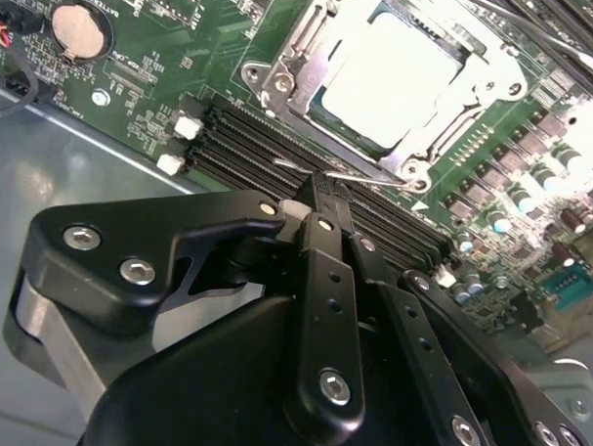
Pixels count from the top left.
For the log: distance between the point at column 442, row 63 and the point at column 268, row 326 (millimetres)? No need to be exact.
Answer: 125
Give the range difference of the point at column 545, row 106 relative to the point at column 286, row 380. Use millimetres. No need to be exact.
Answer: 97
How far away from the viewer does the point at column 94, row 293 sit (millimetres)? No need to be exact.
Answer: 65
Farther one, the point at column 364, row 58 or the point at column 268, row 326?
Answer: point at column 364, row 58
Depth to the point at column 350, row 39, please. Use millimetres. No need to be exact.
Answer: 145
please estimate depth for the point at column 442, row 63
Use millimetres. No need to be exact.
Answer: 148
